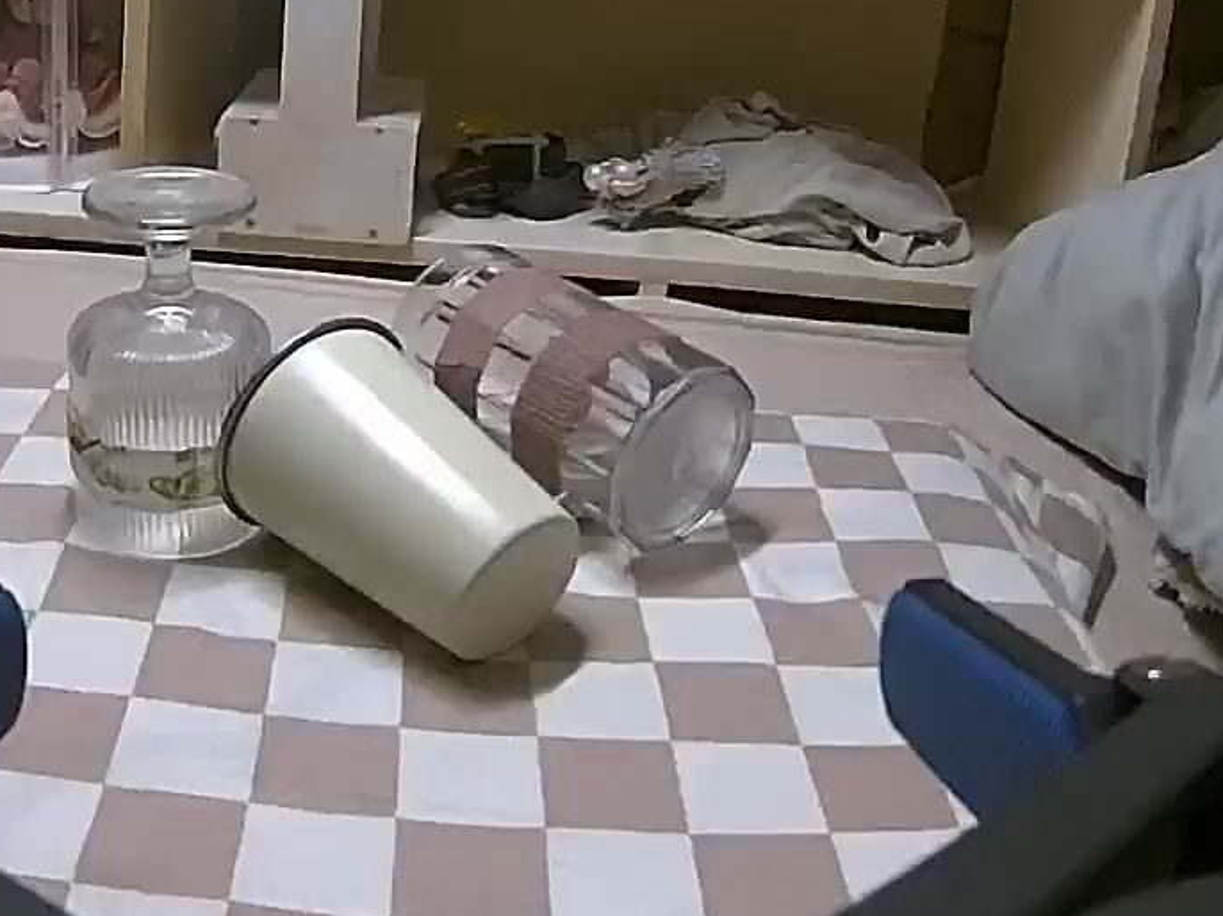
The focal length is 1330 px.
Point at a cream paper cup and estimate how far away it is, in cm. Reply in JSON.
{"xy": [341, 453], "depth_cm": 41.1}
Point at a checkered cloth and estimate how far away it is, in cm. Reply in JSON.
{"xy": [232, 751], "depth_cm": 35.4}
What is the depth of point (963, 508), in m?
0.51
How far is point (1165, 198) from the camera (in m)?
0.70
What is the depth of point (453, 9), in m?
1.07
